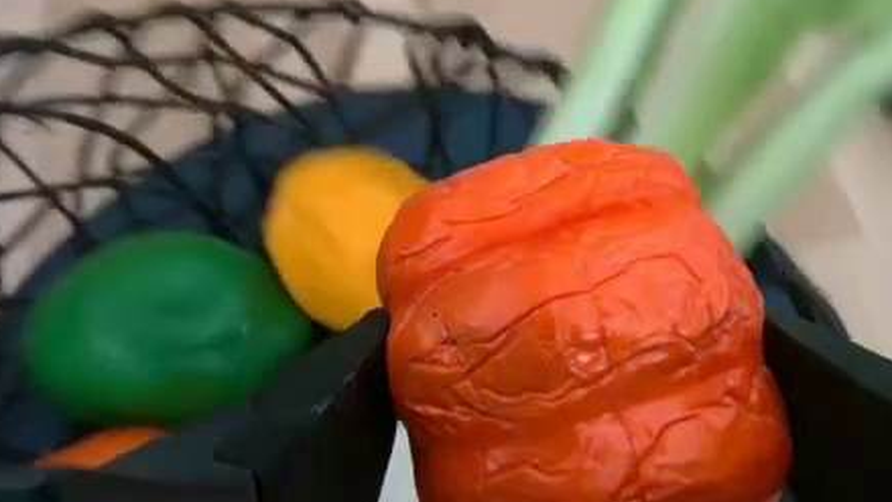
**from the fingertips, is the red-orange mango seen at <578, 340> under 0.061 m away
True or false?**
True

